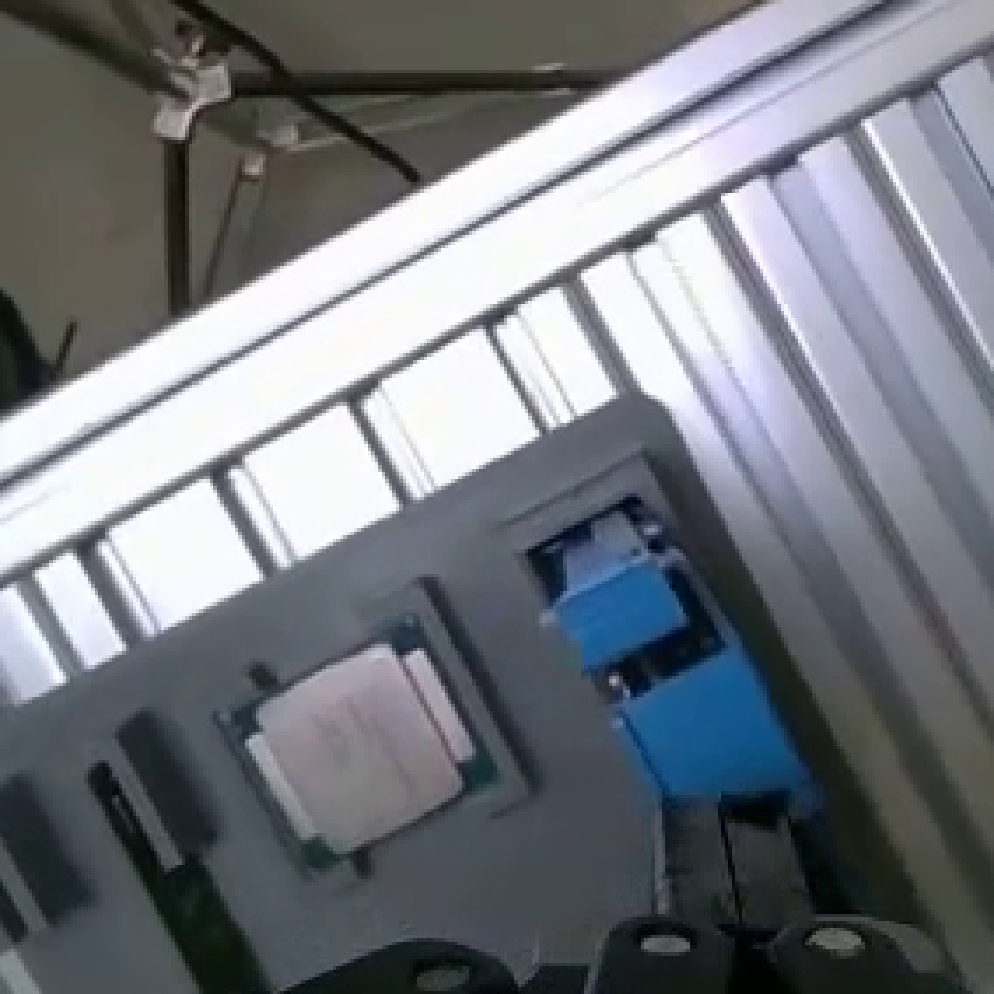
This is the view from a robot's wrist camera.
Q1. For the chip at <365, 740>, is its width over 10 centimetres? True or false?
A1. false

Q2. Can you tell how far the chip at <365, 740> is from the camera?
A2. about 333 millimetres

